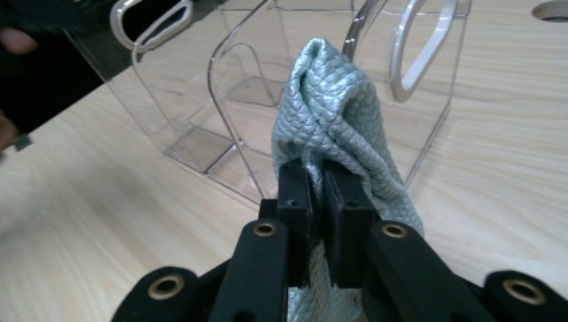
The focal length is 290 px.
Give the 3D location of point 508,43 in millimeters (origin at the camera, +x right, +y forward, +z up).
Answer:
(218, 280, 114)

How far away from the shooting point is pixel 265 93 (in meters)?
0.34

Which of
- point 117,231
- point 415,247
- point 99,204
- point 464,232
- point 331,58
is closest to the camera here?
point 415,247

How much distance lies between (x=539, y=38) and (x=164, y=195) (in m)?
0.38

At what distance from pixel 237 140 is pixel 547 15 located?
1.102 ft

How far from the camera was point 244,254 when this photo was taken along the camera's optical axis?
0.06m

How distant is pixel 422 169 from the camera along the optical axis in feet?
0.70

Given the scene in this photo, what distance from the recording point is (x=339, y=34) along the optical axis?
0.39 m

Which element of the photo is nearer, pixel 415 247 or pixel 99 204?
pixel 415 247

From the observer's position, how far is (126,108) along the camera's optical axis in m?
0.41

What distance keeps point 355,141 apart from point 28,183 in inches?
16.43

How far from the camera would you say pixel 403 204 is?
4.08 inches

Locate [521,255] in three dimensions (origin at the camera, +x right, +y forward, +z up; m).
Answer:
(0.131, 0.159, -0.052)

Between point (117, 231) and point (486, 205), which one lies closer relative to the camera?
point (486, 205)

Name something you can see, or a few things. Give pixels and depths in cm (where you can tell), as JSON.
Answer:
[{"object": "bunched cloth", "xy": [328, 101], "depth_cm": 8.5}, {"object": "organizer", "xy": [221, 87]}]

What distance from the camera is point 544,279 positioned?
0.488 ft

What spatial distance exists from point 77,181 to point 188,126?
0.446ft

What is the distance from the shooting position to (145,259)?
0.23 metres
